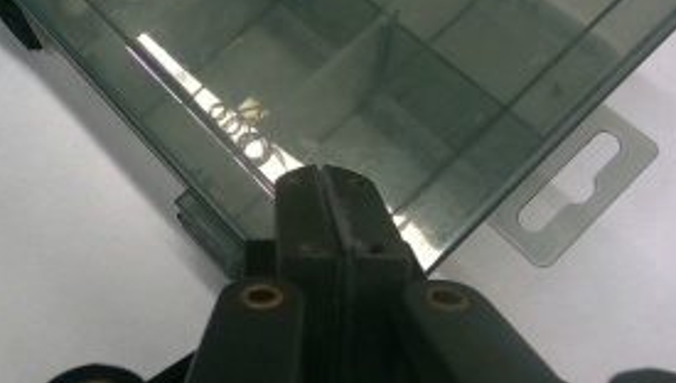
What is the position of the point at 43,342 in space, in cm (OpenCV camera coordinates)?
(-8.9, 4.6, 15.1)

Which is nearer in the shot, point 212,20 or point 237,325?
point 237,325

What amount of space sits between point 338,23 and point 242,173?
0.067 m

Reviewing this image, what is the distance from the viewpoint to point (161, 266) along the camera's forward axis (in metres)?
0.158

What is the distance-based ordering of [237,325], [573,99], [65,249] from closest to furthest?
[237,325], [573,99], [65,249]

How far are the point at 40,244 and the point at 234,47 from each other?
0.091 meters

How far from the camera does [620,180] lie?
132 millimetres

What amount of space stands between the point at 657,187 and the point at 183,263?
0.467ft

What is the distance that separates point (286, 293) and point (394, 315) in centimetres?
1.6

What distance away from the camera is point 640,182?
0.553 ft

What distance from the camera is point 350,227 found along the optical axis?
0.089 metres

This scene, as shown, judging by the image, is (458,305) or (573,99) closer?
(458,305)

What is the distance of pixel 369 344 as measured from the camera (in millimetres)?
82

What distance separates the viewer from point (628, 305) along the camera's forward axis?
0.518 feet

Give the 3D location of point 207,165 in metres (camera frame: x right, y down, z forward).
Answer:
(-0.030, -0.006, 0.120)

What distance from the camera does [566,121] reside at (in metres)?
0.125

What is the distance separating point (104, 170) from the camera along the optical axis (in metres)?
0.167

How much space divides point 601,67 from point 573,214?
34 mm

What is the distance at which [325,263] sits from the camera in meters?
0.080

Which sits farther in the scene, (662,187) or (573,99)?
(662,187)

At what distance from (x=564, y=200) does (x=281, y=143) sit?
71mm

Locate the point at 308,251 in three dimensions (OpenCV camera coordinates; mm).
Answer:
(-5, 9, 81)

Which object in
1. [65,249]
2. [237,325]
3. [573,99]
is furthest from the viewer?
[65,249]
